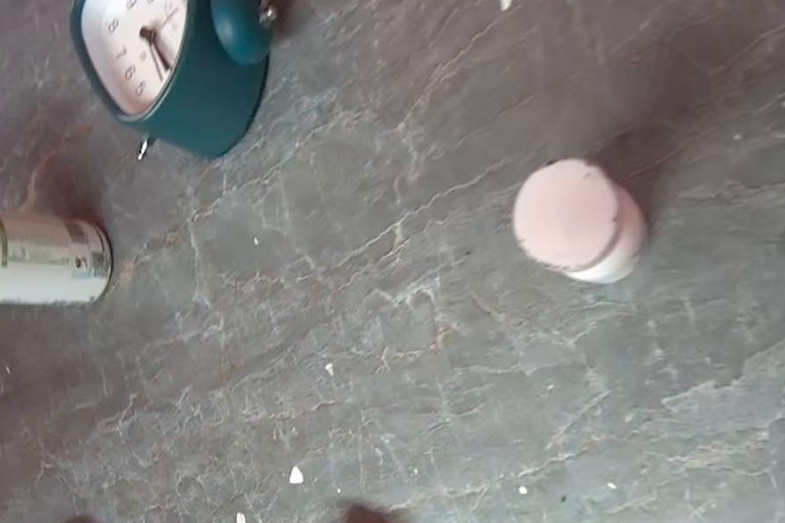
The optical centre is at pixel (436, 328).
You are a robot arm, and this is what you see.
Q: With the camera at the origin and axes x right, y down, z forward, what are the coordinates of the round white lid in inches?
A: (1.6, -1.4, 6.9)
